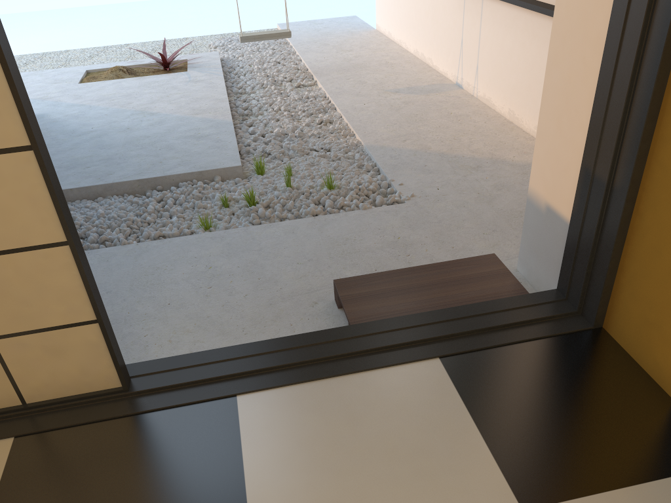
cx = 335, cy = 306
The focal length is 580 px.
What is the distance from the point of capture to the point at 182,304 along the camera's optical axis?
97.1 inches

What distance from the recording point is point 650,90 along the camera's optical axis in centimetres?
152

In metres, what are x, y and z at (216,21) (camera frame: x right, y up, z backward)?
(-2.49, 5.94, -12.09)

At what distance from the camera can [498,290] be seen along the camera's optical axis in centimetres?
224

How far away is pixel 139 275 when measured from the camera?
2.68m

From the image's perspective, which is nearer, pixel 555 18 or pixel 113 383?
pixel 113 383

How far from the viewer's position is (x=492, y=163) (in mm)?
3492

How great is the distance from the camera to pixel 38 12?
14867 millimetres

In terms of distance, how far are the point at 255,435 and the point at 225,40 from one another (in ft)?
21.5

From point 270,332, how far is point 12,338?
35.9 inches

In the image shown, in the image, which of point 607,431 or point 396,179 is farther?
point 396,179

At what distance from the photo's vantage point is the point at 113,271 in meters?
2.73

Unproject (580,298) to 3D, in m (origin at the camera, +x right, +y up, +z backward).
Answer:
(0.84, 0.02, -1.99)

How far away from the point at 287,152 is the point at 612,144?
248cm

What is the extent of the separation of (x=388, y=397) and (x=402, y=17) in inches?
211

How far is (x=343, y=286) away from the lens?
232cm

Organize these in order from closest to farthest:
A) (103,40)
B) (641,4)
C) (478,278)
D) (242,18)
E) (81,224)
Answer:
1. (641,4)
2. (478,278)
3. (81,224)
4. (103,40)
5. (242,18)

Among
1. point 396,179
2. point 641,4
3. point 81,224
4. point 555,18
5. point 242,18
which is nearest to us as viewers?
point 641,4

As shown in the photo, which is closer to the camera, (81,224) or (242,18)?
(81,224)

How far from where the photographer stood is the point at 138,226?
10.3 feet

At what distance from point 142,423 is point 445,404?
2.98ft

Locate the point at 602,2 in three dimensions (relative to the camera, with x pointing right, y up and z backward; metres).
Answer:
(0.78, 0.89, -1.70)

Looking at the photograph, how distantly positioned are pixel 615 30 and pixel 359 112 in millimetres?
2979
